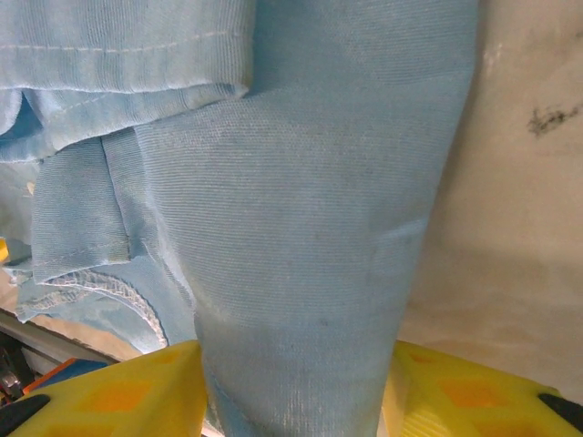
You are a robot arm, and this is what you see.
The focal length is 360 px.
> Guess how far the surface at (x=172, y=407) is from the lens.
67 mm
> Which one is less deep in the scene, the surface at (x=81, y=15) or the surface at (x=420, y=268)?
the surface at (x=81, y=15)
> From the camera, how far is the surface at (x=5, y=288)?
266 mm
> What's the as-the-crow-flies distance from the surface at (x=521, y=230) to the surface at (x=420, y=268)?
23 mm
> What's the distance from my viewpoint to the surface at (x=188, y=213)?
69 mm
